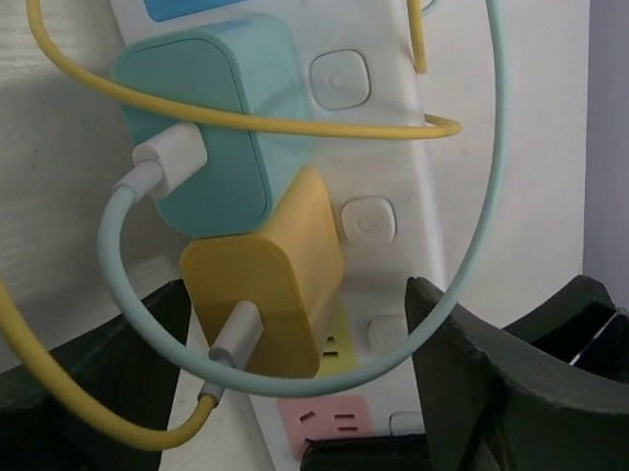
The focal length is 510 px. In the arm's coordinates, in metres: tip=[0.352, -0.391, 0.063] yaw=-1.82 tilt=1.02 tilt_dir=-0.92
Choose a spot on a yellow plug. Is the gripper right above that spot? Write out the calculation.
Yellow plug: at (273, 278)
Where the gripper would land: (298, 286)
Error right in the image ≈ -0.026 m
Error up in the image ≈ 0.011 m
Image right, in the arm's axes = (cos(yaw), sin(yaw)) = (cos(-1.82), sin(-1.82)) = (-0.247, -0.969)
Image up, in the arm's axes = (-sin(yaw), cos(yaw)) = (0.969, -0.247)
Move = error right × image right + error up × image up = -0.026 × (-0.247, -0.969) + 0.011 × (0.969, -0.247) = (0.017, 0.022) m
Target = tip + move = (0.352, -0.391) + (0.017, 0.022) = (0.369, -0.369) m
Distance to move = √(0.017² + 0.022²) = 0.028 m
Lined up (within 0.02 m)? 0.028 ≥ 0.02, so no
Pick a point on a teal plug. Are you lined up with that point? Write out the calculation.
Teal plug: at (211, 79)
Where the gripper would land: (298, 286)
Error right in the image ≈ -0.041 m
Error up in the image ≈ 0.053 m
Image right, in the arm's axes = (cos(yaw), sin(yaw)) = (cos(-1.82), sin(-1.82)) = (-0.247, -0.969)
Image up, in the arm's axes = (-sin(yaw), cos(yaw)) = (0.969, -0.247)
Move = error right × image right + error up × image up = -0.041 × (-0.247, -0.969) + 0.053 × (0.969, -0.247) = (0.061, 0.027) m
Target = tip + move = (0.352, -0.391) + (0.061, 0.027) = (0.413, -0.364) m
Distance to move = √(0.061² + 0.027²) = 0.067 m
Lined up (within 0.02 m)? 0.067 ≥ 0.02, so no
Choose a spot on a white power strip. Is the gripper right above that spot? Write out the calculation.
White power strip: at (357, 31)
Where the gripper would land: (298, 286)
Error right in the image ≈ -0.002 m
Error up in the image ≈ 0.069 m
Image right, in the arm's axes = (cos(yaw), sin(yaw)) = (cos(-1.82), sin(-1.82)) = (-0.247, -0.969)
Image up, in the arm's axes = (-sin(yaw), cos(yaw)) = (0.969, -0.247)
Move = error right × image right + error up × image up = -0.002 × (-0.247, -0.969) + 0.069 × (0.969, -0.247) = (0.067, -0.015) m
Target = tip + move = (0.352, -0.391) + (0.067, -0.015) = (0.419, -0.406) m
Distance to move = √(0.067² + (-0.015)²) = 0.069 m
Lined up (within 0.02 m)? 0.069 ≥ 0.02, so no
